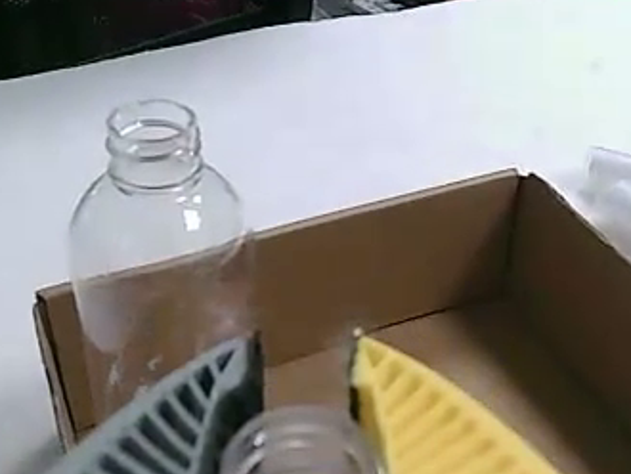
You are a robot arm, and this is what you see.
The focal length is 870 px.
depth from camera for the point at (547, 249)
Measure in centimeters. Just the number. 26.6
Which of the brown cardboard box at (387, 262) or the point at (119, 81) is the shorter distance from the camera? brown cardboard box at (387, 262)
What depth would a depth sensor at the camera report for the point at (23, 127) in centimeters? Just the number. 34.9
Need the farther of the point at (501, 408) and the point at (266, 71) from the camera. point at (266, 71)
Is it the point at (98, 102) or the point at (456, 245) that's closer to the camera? point at (456, 245)
